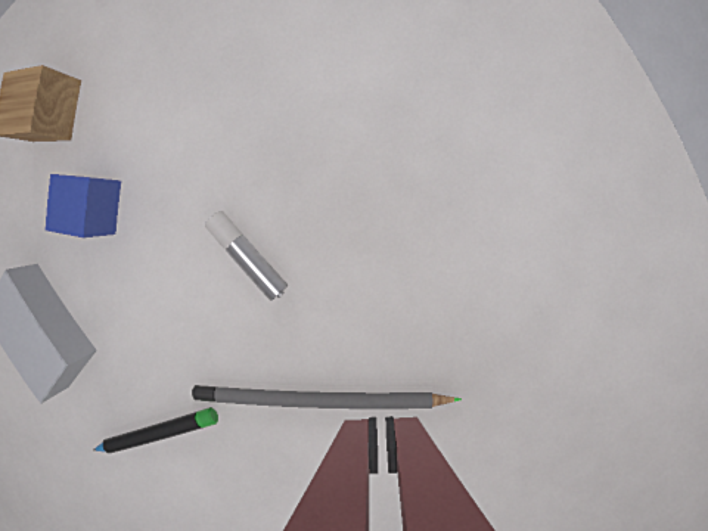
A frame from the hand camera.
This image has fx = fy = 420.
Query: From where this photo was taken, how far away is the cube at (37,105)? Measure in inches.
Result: 6.0 inches.
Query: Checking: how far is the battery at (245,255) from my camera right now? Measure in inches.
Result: 6.8 inches.
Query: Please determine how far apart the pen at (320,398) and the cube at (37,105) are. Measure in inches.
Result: 7.6 inches.
